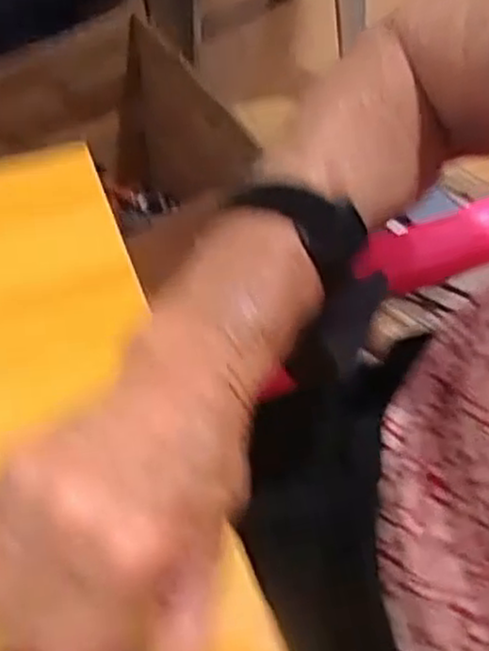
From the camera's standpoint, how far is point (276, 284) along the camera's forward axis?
313mm

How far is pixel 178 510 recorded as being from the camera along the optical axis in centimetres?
24.9

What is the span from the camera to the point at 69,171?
47.0 cm

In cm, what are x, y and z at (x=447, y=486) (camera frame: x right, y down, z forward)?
(9.0, 7.3, 33.5)

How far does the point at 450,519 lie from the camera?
326mm

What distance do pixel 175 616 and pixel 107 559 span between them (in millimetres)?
46

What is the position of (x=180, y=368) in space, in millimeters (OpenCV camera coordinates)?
(-24, 17, 287)

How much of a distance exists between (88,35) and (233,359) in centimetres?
71.7

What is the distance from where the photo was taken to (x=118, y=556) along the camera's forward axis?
234mm

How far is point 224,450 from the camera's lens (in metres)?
0.28

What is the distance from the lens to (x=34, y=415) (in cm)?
37.9

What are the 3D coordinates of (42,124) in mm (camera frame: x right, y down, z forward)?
(-244, -239, 932)

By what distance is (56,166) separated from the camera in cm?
47.3

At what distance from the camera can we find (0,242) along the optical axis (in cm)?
43.6
